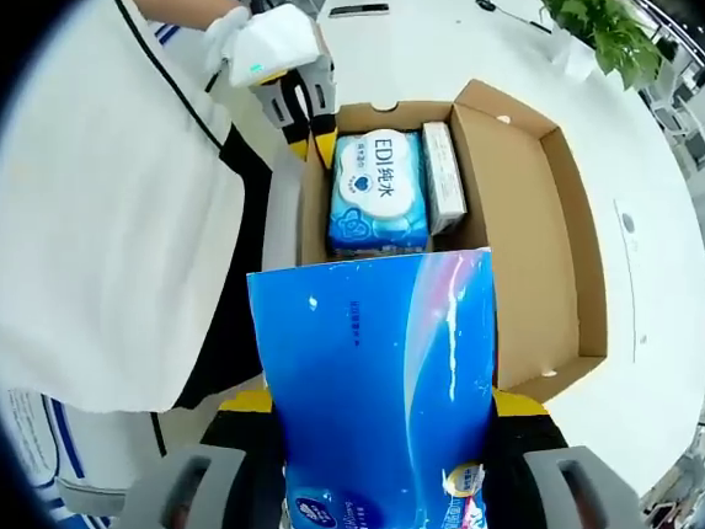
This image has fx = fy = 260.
From the camera, how far is the spot at pixel (326, 351)? Report lengths in cm. Just the number.
7.3
The spot at pixel (537, 260) — depth? Report lengths in cm. Just the number.
20.9
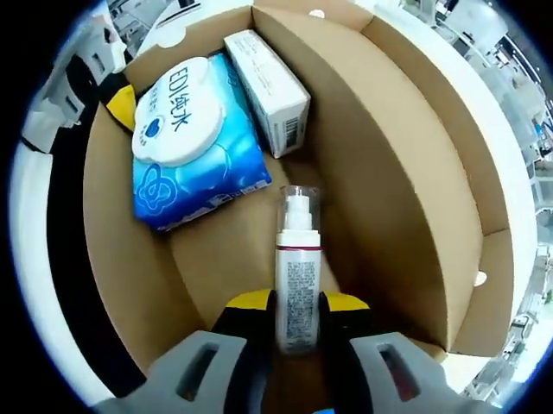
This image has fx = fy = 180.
From the camera, how far is the spot at pixel (388, 180)? Report lengths in cm. Just the number.
6.9
The spot at pixel (236, 231) — depth? Report lengths in cm. Just the number.
14.0
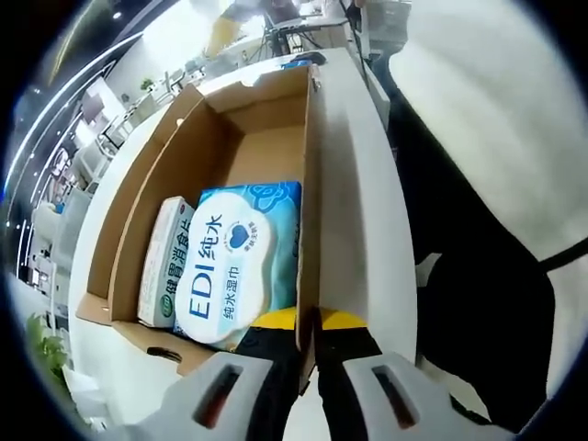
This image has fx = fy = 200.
From the camera, how far is the spot at pixel (199, 130)? Report lengths in cm. Just the number.
20.4
The spot at pixel (259, 169) — depth? Report lengths in cm. Just the number.
23.1
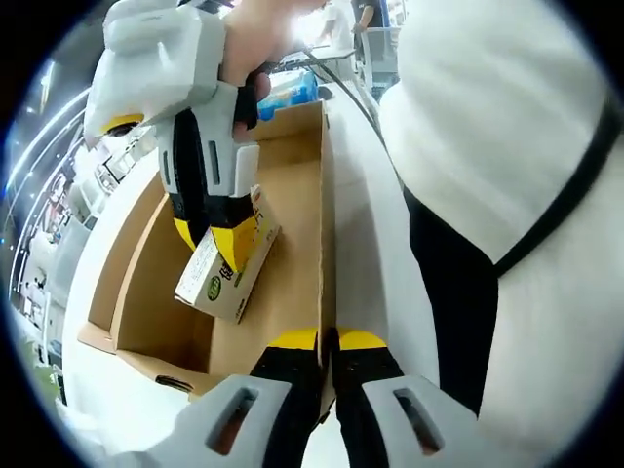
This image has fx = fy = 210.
From the camera, how far is the spot at pixel (206, 286)? Report lengths in cm. Just the number.
13.2
The spot at pixel (414, 260) — depth? Report lengths in cm. Just the number.
18.1
